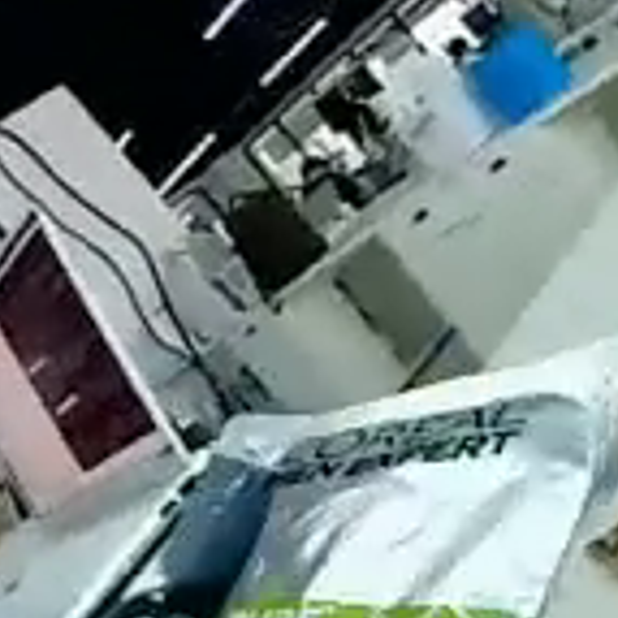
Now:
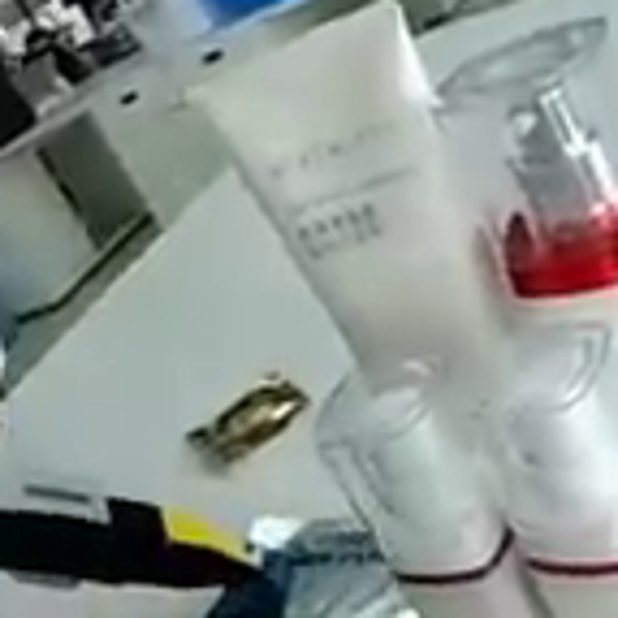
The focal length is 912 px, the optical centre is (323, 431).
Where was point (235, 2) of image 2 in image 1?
[508, 107]
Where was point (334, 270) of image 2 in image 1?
out of view
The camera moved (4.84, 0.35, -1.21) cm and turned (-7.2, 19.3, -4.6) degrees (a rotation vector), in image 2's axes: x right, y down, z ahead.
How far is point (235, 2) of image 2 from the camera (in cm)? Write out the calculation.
Same point in image 1: (508, 107)
Lens distortion: too large to triangulate
Depth: about 270.6 cm
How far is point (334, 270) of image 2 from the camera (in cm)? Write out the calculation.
Same point in image 1: out of view, so can't triangulate
Depth: about 22.1 cm
